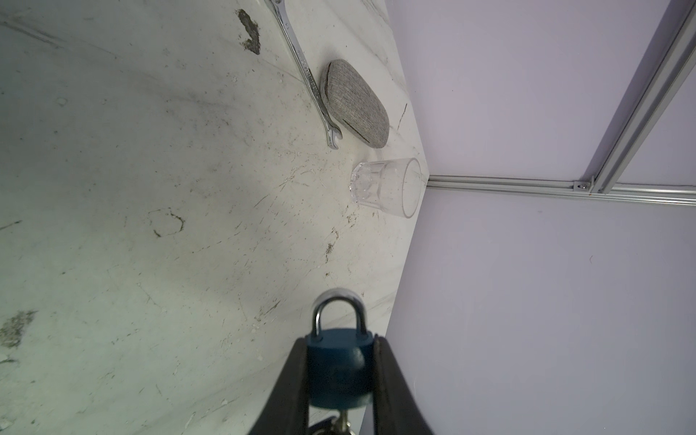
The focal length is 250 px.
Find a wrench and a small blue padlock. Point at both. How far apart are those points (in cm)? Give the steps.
Wrench: pixel (310, 82), depth ~ 28.4 cm
Small blue padlock: pixel (339, 349), depth ~ 8.3 cm
Offset across the image ~ 18.9 cm
Depth offset = 28.4 - 8.3 = 20.1 cm
Distance = sqrt(offset across the image**2 + depth offset**2) = sqrt(18.9**2 + 20.1**2) = 27.6 cm
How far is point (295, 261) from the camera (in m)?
0.304
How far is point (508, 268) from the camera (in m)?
0.606
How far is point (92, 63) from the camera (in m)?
0.142
